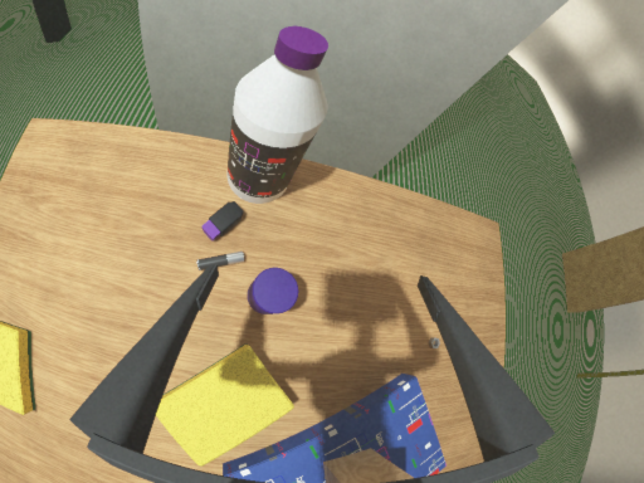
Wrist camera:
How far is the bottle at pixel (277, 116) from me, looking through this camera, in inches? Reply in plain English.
The bottle at pixel (277, 116) has a depth from the camera of 6.2 inches.
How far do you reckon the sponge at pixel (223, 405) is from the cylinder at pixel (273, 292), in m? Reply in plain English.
The distance from the sponge at pixel (223, 405) to the cylinder at pixel (273, 292) is 0.107 metres.
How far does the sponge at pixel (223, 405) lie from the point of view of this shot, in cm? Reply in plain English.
The sponge at pixel (223, 405) lies at roughly 18.7 centimetres from the camera.
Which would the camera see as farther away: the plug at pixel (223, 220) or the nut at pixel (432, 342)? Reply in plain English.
Given the plug at pixel (223, 220) and the nut at pixel (432, 342), the farther one from the lens is the nut.
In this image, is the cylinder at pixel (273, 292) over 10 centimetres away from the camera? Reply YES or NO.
YES
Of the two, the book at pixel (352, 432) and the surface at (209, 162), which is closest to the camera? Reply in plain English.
Out of the book at pixel (352, 432) and the surface at (209, 162), closest to the camera is the book at pixel (352, 432).
